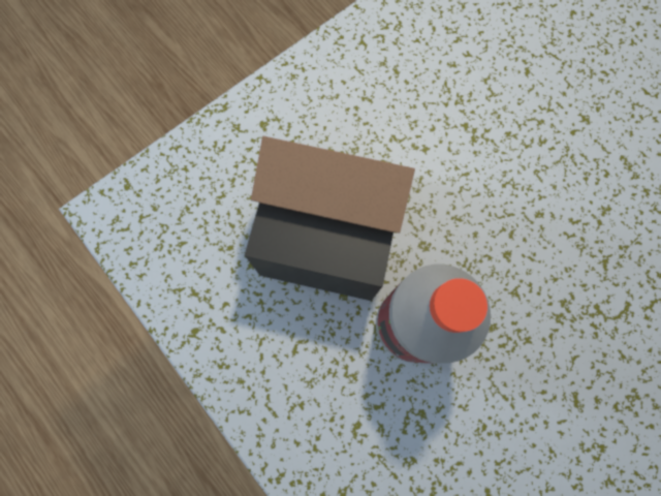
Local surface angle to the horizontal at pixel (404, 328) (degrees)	56
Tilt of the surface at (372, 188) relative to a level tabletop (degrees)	22
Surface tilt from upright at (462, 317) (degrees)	90
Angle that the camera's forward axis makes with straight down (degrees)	14
